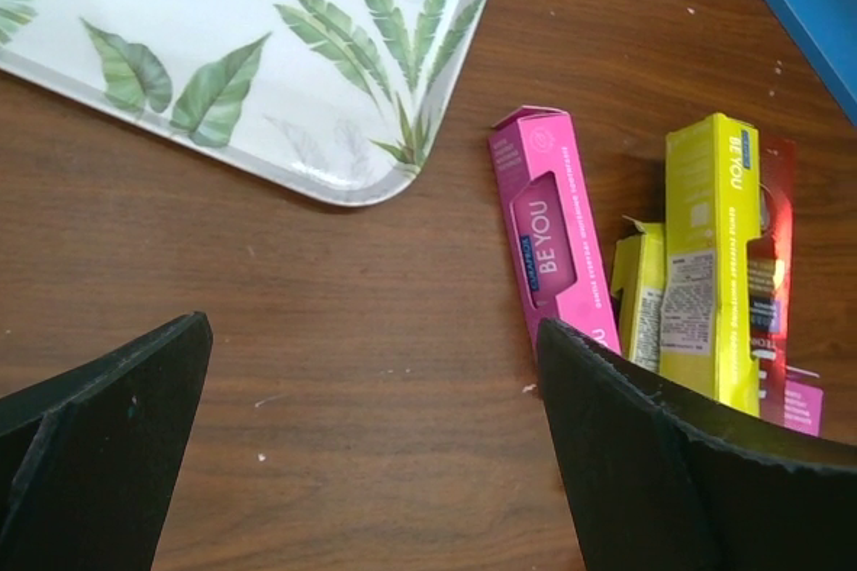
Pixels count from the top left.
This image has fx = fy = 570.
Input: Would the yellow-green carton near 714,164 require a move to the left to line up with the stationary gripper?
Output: Yes
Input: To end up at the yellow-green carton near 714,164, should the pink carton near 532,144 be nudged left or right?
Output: Right
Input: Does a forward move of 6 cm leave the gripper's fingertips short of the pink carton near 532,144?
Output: Yes
